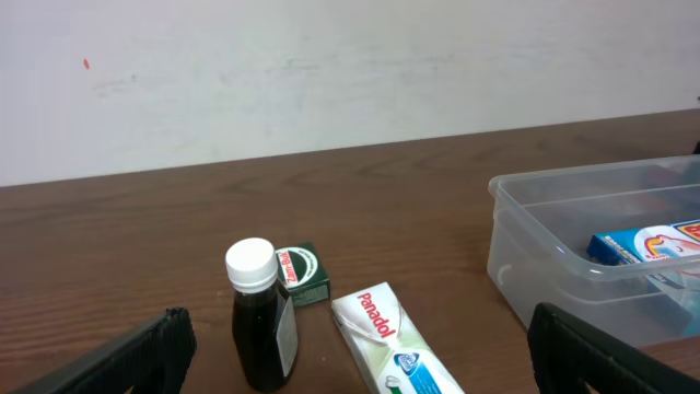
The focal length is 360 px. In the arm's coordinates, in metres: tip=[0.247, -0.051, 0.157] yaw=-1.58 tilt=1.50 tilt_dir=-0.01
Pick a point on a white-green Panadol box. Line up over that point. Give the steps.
White-green Panadol box: at (399, 366)
Going straight down, the gripper lands: below the picture
Offset right in the picture ≈ 0.031 m
Offset up in the picture ≈ 0.080 m
Picture right, in the arm's axes = (cos(yaw), sin(yaw)) = (cos(-1.58), sin(-1.58)) = (-0.009, -1.000)
Picture up, in the arm's axes = (-sin(yaw), cos(yaw)) = (1.000, -0.009)
Move = offset right * picture right + offset up * picture up = 0.031 * (-0.009, -1.000) + 0.080 * (1.000, -0.009) = (0.080, -0.032) m
Target = tip + move = (0.247, -0.051) + (0.080, -0.032) = (0.327, -0.083) m
Length of the move = sqrt(0.080^2 + (-0.032)^2) = 0.086 m
Lined up to begin with (within 0.02 m)? 0.086 >= 0.02, so no
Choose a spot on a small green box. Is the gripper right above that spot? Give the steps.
Small green box: at (302, 274)
Going straight down, the gripper lands: below the picture
Offset right in the picture ≈ -0.045 m
Offset up in the picture ≈ 0.177 m
Picture right, in the arm's axes = (cos(yaw), sin(yaw)) = (cos(-1.58), sin(-1.58)) = (-0.009, -1.000)
Picture up, in the arm's axes = (-sin(yaw), cos(yaw)) = (1.000, -0.009)
Move = offset right * picture right + offset up * picture up = -0.045 * (-0.009, -1.000) + 0.177 * (1.000, -0.009) = (0.177, 0.043) m
Target = tip + move = (0.247, -0.051) + (0.177, 0.043) = (0.424, -0.008) m
Length of the move = sqrt(0.177^2 + 0.043^2) = 0.182 m
Lined up (within 0.02 m)? 0.182 >= 0.02, so no
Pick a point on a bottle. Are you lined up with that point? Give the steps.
Bottle: at (264, 327)
Going straight down, the gripper lands: below the picture
Offset right in the picture ≈ -0.055 m
Offset up in the picture ≈ 0.083 m
Picture right, in the arm's axes = (cos(yaw), sin(yaw)) = (cos(-1.58), sin(-1.58)) = (-0.009, -1.000)
Picture up, in the arm's axes = (-sin(yaw), cos(yaw)) = (1.000, -0.009)
Move = offset right * picture right + offset up * picture up = -0.055 * (-0.009, -1.000) + 0.083 * (1.000, -0.009) = (0.083, 0.054) m
Target = tip + move = (0.247, -0.051) + (0.083, 0.054) = (0.330, 0.003) m
Length of the move = sqrt(0.083^2 + 0.054^2) = 0.099 m
Lined up (within 0.02 m)? 0.099 >= 0.02, so no
